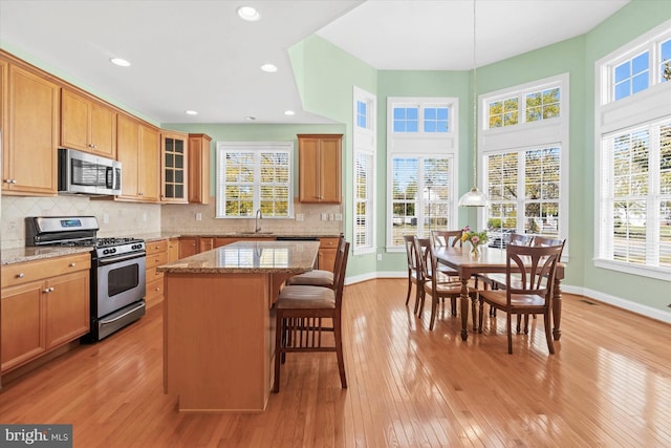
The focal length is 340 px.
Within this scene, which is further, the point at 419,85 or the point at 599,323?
the point at 419,85

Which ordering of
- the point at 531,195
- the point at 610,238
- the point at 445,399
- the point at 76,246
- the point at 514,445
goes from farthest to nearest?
the point at 531,195
the point at 610,238
the point at 76,246
the point at 445,399
the point at 514,445

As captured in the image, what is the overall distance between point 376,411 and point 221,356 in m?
1.00

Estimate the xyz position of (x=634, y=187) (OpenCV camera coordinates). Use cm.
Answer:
(378, -46, 427)

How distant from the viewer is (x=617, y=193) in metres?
4.54

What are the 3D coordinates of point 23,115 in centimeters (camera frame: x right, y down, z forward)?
(-257, -89, 279)

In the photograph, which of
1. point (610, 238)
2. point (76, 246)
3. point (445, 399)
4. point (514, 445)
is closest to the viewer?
point (514, 445)

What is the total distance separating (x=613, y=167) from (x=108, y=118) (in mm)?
6427

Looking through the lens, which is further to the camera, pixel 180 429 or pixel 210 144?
pixel 210 144

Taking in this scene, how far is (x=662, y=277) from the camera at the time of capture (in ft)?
12.6

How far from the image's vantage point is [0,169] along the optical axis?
7.80ft

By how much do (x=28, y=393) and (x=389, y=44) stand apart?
583 cm

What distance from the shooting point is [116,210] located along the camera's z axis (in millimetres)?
4555

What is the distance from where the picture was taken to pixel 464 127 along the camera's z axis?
244 inches

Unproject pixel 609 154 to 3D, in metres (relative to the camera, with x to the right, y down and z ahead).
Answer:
(3.76, -0.95, 4.64)

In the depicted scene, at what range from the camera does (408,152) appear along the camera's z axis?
246 inches

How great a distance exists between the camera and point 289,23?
8.65 feet

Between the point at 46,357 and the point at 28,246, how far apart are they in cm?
109

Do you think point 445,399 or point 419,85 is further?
point 419,85

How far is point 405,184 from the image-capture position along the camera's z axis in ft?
20.7

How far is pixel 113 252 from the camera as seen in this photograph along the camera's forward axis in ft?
10.9

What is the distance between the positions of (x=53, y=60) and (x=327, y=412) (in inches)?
156

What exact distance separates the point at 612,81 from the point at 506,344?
4.08 meters
